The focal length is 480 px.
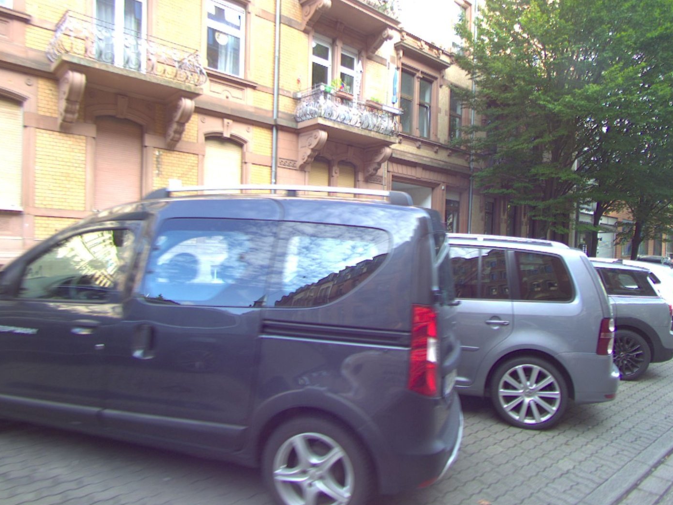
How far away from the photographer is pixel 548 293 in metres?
4.27

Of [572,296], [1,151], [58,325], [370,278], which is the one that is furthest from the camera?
[1,151]

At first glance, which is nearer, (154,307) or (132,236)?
(154,307)

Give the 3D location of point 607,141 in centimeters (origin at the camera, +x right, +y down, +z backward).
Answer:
(870, -345, -1590)

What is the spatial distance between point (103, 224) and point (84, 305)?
51 centimetres

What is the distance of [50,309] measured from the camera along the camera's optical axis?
3.01 m

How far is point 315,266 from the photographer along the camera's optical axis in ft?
12.8

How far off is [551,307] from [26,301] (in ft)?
13.5

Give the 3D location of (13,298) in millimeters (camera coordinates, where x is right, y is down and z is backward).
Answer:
(-2170, 299, -3113)

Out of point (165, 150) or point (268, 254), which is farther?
point (165, 150)

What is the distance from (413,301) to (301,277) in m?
0.96

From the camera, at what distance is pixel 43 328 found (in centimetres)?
298

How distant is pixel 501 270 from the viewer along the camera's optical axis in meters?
4.41

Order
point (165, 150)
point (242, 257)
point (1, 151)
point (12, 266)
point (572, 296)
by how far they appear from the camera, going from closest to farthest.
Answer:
point (242, 257) → point (12, 266) → point (572, 296) → point (1, 151) → point (165, 150)

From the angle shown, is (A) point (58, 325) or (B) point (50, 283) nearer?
(A) point (58, 325)

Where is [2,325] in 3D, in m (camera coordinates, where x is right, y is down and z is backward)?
(-2.23, 0.47, -3.10)

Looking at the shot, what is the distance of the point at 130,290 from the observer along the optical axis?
2895mm

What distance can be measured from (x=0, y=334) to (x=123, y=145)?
8928 millimetres

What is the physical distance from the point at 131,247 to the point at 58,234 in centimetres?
61

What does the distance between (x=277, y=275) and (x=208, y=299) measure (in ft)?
1.60

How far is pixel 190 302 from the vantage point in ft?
8.99

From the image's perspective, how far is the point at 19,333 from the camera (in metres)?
3.10

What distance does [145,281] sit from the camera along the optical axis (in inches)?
112
